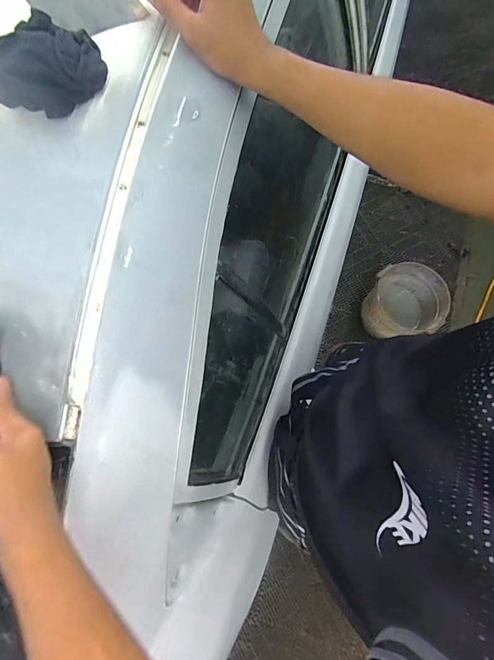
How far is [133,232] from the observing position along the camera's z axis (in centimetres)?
34.4

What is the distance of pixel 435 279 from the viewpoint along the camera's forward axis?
1.498 metres

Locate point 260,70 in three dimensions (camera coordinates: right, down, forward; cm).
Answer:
(1.4, -26.4, 35.5)

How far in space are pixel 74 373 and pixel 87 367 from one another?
13 mm

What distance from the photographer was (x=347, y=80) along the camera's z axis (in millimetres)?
335

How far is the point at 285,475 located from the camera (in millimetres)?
486

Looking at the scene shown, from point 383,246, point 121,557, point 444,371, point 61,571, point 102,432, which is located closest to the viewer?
point 61,571

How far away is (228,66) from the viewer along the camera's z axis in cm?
35.9

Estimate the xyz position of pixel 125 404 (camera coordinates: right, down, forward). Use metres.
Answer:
(-0.127, 0.078, 0.361)

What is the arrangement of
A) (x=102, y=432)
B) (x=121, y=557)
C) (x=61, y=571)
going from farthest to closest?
(x=121, y=557) → (x=102, y=432) → (x=61, y=571)

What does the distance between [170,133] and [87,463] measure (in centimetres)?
34.5

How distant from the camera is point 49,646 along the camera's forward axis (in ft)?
0.780

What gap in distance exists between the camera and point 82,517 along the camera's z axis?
0.360 meters

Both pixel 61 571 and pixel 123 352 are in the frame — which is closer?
pixel 61 571

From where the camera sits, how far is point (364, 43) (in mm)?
702

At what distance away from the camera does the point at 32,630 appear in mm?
249

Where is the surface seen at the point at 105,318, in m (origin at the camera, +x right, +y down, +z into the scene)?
(-0.141, -0.011, 0.343)

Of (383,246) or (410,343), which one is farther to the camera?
(383,246)

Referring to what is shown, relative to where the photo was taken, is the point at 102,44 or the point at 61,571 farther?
the point at 102,44

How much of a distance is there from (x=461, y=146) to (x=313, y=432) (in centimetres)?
34.3

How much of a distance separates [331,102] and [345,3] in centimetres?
39.8

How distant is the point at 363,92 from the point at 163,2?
212mm

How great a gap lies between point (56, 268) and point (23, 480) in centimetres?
18.9
